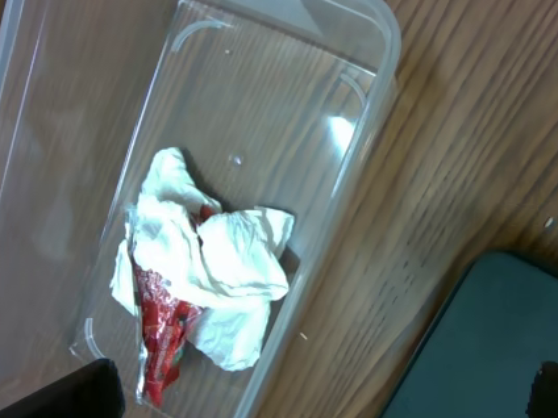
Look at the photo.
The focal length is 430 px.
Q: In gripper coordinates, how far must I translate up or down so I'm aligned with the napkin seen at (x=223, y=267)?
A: down: 5.9 centimeters
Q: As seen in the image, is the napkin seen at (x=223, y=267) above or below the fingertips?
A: above
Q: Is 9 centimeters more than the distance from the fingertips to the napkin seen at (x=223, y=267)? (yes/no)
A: no
